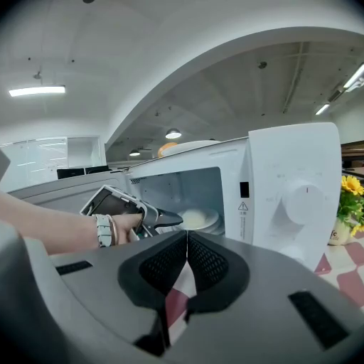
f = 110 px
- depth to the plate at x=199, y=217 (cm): 30
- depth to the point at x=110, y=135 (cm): 238
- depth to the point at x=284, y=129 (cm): 7
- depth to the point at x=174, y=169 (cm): 20
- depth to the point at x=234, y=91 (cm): 237
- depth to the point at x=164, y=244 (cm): 8
